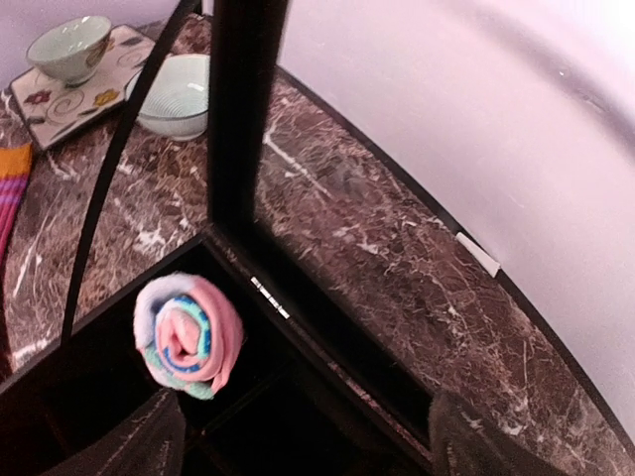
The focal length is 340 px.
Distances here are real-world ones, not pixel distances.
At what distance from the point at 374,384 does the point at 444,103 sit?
259mm

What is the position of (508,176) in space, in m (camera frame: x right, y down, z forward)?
(0.186, -0.058, 0.276)

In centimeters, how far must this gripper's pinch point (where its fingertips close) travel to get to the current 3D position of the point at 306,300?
8.6

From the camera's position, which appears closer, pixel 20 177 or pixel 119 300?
pixel 119 300

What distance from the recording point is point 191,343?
0.466 feet

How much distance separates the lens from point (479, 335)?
10.78 inches

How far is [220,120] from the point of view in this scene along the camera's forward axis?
0.129 m

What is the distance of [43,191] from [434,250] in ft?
1.309

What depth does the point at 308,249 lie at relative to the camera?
0.953 ft

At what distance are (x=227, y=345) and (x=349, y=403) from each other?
73 mm

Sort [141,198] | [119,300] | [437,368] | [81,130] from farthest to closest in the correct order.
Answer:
[81,130]
[141,198]
[437,368]
[119,300]

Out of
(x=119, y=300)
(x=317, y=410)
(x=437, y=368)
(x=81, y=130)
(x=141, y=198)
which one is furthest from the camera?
(x=81, y=130)

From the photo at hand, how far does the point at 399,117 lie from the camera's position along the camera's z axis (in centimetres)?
34.3

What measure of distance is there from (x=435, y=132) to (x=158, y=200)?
0.277m

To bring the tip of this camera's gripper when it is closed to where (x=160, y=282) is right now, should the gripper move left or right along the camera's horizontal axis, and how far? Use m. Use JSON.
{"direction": "left", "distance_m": 0.069}

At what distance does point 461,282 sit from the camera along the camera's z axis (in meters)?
0.298

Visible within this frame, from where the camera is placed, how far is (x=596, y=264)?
0.233 metres

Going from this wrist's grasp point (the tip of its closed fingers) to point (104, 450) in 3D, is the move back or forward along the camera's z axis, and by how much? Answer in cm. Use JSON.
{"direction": "back", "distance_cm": 3.7}

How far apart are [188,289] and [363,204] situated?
0.213 metres

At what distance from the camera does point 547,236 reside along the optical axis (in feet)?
0.882

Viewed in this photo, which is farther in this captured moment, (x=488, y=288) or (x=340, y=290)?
(x=488, y=288)

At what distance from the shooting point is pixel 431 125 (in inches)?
12.46

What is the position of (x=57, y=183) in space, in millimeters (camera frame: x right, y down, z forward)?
(-258, -57, 282)

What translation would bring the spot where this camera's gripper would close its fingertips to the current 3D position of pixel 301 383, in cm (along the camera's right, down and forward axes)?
(-0.5, 3.7, 10.2)

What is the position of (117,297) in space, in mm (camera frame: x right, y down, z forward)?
(-108, 33, 170)

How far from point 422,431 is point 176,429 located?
12.9cm
